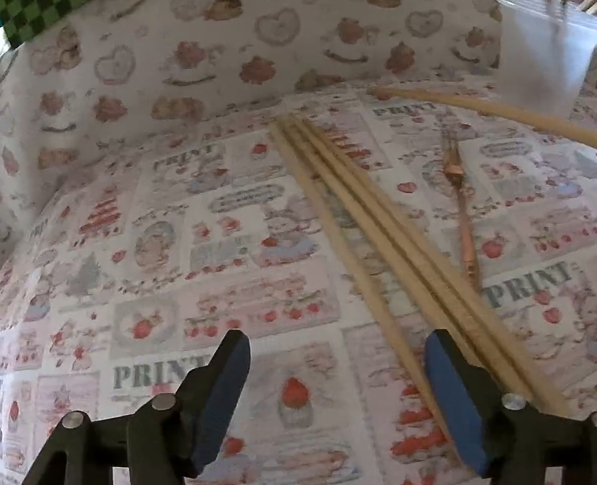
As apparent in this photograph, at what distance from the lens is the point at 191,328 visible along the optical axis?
0.478 feet

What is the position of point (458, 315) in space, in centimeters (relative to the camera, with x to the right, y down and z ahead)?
(6.5, 3.0, 12.3)

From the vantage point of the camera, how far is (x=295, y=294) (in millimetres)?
148

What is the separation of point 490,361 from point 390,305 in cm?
4.9

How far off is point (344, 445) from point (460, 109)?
0.246m

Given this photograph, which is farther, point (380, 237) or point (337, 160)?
point (337, 160)

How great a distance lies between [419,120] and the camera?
222 millimetres

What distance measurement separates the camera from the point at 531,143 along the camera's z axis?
191 mm

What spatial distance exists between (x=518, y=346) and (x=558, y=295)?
39mm

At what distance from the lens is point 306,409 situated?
114mm

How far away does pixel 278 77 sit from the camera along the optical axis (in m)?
0.260

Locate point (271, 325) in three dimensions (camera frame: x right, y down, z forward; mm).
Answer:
(-12, 35, 140)

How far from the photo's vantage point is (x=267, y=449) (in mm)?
106

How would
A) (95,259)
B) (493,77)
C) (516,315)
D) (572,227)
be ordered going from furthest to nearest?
(493,77) → (95,259) → (572,227) → (516,315)

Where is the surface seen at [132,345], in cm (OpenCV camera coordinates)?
(-8.3, 5.0, 14.4)

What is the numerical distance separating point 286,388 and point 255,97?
240 mm

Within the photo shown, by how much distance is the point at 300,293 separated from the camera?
0.485 ft

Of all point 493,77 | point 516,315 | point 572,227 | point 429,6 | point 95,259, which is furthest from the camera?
point 493,77

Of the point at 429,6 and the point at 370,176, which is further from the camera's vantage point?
the point at 429,6

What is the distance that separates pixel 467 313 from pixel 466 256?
0.033m

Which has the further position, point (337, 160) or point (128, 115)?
point (128, 115)

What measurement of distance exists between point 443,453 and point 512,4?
0.288m

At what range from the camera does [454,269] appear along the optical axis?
14.0cm
